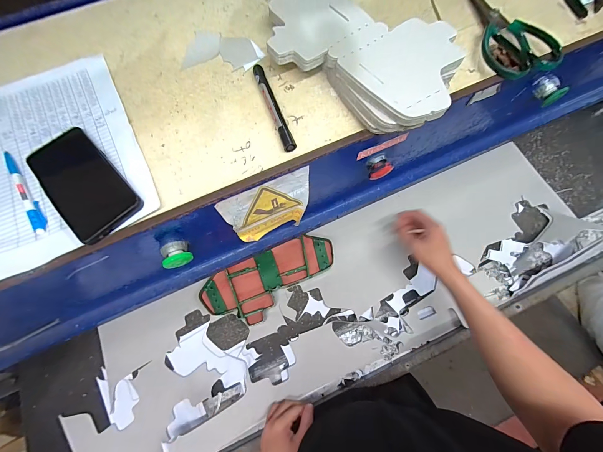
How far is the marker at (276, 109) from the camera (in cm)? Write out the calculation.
Edge pixels: (256, 64), (292, 151)
Real size across the view ≈ 12.7 cm
Size in pixels = √((292 - 256)² + (151 - 64)²) = 94 px
Focal length ≈ 270 px
Distance = focal length · real size / size in pixels = 270 · 12.7 / 94 = 36.5 cm
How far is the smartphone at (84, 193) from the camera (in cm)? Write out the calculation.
Edge pixels: (49, 141), (117, 227)
Real size across the view ≈ 13.4 cm
Size in pixels = √((117 - 49)² + (227 - 141)²) = 110 px
Distance = focal length · real size / size in pixels = 270 · 13.4 / 110 = 32.9 cm
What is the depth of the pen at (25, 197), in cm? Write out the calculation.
Edge pixels: (8, 152), (43, 234)
Real size across the view ≈ 11.0 cm
Size in pixels = √((43 - 8)² + (234 - 152)²) = 89 px
Distance = focal length · real size / size in pixels = 270 · 11.0 / 89 = 33.4 cm
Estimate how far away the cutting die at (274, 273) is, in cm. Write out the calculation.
Edge pixels: (206, 309), (333, 252)
Real size across the view ≈ 30.7 cm
Size in pixels = √((333 - 206)² + (309 - 252)²) = 139 px
Distance = focal length · real size / size in pixels = 270 · 30.7 / 139 = 59.6 cm
